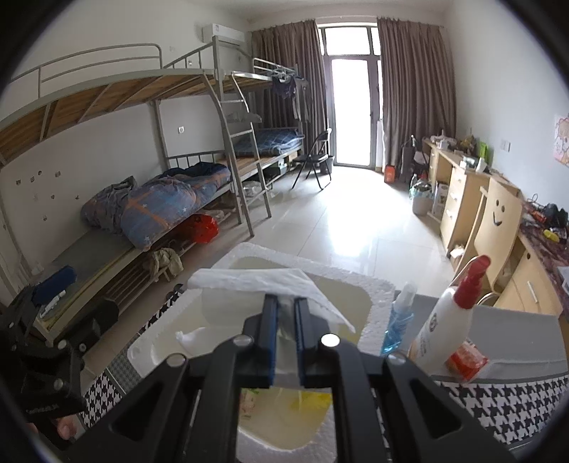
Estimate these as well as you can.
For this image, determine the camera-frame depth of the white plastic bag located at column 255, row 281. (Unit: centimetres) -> About 12.4 centimetres
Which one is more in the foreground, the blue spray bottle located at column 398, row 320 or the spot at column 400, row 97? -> The blue spray bottle located at column 398, row 320
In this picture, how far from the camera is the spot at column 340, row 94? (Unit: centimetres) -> About 282.1 centimetres
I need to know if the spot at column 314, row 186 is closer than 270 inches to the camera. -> Yes
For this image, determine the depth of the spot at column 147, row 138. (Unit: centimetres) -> About 178.1 centimetres
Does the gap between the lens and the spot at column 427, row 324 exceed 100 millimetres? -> Yes
